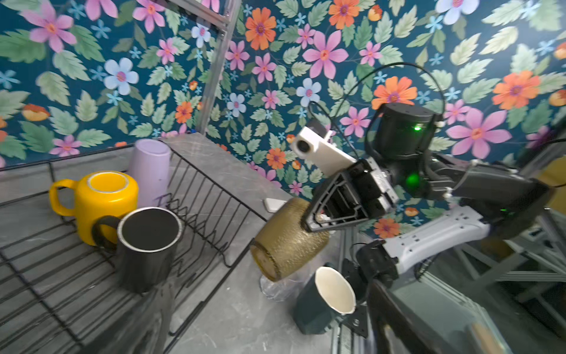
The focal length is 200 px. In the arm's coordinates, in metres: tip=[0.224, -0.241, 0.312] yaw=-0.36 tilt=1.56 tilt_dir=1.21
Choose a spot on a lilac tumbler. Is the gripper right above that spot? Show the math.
Lilac tumbler: pixel (148, 168)
Where the gripper would land: below the picture
Offset right in the picture ≈ -0.184 m
Offset up in the picture ≈ 0.279 m
Picture right, in the arm's axes = (cos(yaw), sin(yaw)) = (cos(-0.36), sin(-0.36)) = (0.936, -0.352)
Picture up, in the arm's axes = (-sin(yaw), cos(yaw)) = (0.352, 0.936)
Move = offset right × picture right + offset up × picture up = -0.184 × (0.936, -0.352) + 0.279 × (0.352, 0.936) = (-0.074, 0.326) m
Target = tip + move = (0.224, -0.241) + (-0.074, 0.326) = (0.150, 0.085) m
Distance to move = √((-0.074)² + 0.326²) = 0.334 m
Lined up (within 0.02 m)? 0.334 ≥ 0.02, so no
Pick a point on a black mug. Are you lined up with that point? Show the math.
Black mug: pixel (150, 229)
Where the gripper would land: below the picture
Offset right in the picture ≈ -0.121 m
Offset up in the picture ≈ 0.166 m
Picture right, in the arm's axes = (cos(yaw), sin(yaw)) = (cos(-0.36), sin(-0.36)) = (0.936, -0.352)
Picture up, in the arm's axes = (-sin(yaw), cos(yaw)) = (0.352, 0.936)
Move = offset right × picture right + offset up × picture up = -0.121 × (0.936, -0.352) + 0.166 × (0.352, 0.936) = (-0.055, 0.198) m
Target = tip + move = (0.224, -0.241) + (-0.055, 0.198) = (0.169, -0.043) m
Distance to move = √((-0.055)² + 0.198²) = 0.205 m
Lined up (within 0.02 m)? 0.205 ≥ 0.02, so no
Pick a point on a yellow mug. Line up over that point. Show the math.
Yellow mug: pixel (107, 189)
Where the gripper would land: below the picture
Offset right in the picture ≈ -0.206 m
Offset up in the picture ≈ 0.204 m
Picture right, in the arm's axes = (cos(yaw), sin(yaw)) = (cos(-0.36), sin(-0.36)) = (0.936, -0.352)
Picture up, in the arm's axes = (-sin(yaw), cos(yaw)) = (0.352, 0.936)
Move = offset right × picture right + offset up × picture up = -0.206 × (0.936, -0.352) + 0.204 × (0.352, 0.936) = (-0.121, 0.263) m
Target = tip + move = (0.224, -0.241) + (-0.121, 0.263) = (0.103, 0.022) m
Distance to move = √((-0.121)² + 0.263²) = 0.289 m
Lined up before the move (within 0.02 m)? 0.289 ≥ 0.02, so no
